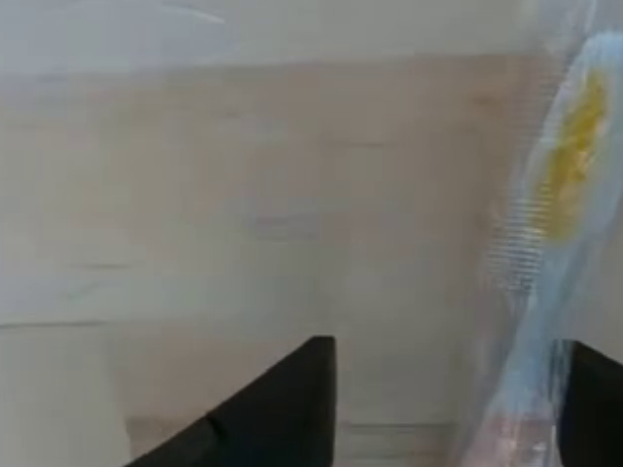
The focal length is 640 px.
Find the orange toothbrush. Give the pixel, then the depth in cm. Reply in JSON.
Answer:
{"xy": [553, 292], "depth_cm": 10.7}

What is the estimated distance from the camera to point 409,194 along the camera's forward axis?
0.106m

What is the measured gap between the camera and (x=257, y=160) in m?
0.108

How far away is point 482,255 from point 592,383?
3.2 centimetres

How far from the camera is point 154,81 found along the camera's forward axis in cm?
10.5

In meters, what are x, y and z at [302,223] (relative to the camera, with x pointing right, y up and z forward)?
(-0.001, 0.002, 0.110)

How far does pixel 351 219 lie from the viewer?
10.9 cm

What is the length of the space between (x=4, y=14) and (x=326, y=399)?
7.7 centimetres

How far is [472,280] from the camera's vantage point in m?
0.110

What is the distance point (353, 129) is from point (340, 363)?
0.043m

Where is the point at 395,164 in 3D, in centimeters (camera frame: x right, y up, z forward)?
(1.4, 1.1, 10.5)

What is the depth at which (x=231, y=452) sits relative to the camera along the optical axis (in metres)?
0.068

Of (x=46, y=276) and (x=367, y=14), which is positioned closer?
(x=367, y=14)

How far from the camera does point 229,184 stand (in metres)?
0.109

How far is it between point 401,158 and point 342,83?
15mm

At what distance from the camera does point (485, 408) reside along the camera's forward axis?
0.371 feet
